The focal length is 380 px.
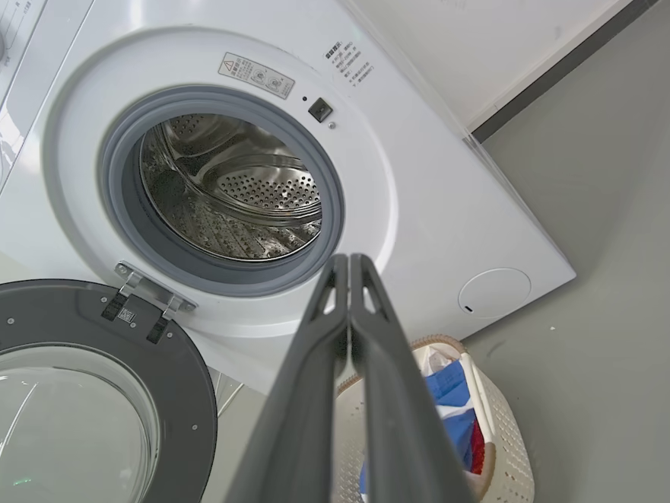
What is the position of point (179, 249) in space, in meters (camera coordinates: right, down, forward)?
(-0.262, -0.004, 0.637)

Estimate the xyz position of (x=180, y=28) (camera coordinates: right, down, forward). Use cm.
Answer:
(-15.9, -23.0, 38.1)

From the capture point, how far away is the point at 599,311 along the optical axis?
1.795 ft

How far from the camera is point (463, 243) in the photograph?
1.739 feet

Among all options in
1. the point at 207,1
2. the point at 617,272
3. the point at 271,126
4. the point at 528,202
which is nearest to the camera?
the point at 207,1

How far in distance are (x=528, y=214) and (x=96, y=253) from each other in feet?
2.144

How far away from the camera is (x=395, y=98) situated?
0.409m

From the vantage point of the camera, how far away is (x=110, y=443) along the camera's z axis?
53.9cm

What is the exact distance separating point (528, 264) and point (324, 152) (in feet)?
1.134

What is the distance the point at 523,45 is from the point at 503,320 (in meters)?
0.698

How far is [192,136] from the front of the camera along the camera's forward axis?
85.6 cm

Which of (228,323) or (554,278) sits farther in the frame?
(228,323)

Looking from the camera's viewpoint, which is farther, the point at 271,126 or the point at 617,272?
the point at 617,272

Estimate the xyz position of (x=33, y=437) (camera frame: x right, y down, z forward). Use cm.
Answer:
(-39.8, 24.5, 49.1)

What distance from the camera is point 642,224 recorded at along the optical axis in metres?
0.570

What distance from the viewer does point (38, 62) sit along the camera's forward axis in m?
0.407

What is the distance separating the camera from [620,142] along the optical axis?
686 mm

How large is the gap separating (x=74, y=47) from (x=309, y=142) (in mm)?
271

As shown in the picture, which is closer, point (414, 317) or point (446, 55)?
point (414, 317)

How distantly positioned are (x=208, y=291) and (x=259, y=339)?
4.97 inches

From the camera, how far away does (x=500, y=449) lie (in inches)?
16.18

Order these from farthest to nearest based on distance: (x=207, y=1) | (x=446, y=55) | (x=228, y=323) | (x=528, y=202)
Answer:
(x=446, y=55)
(x=528, y=202)
(x=228, y=323)
(x=207, y=1)

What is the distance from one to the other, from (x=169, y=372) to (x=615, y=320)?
0.674 meters
